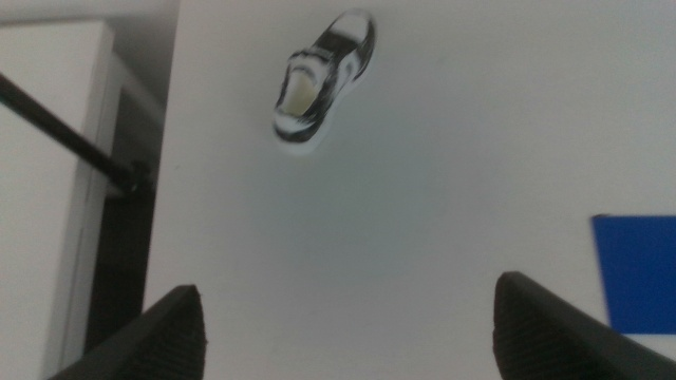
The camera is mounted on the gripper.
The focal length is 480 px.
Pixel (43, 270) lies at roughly 17.6 inches from the camera.
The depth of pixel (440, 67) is 19.6 inches.
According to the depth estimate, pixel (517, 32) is 19.9 inches from the camera.
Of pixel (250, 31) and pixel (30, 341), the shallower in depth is pixel (30, 341).
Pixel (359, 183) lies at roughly 17.9 inches from the camera.
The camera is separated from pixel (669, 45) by 19.2 inches.
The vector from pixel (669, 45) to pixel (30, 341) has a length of 26.5 inches.
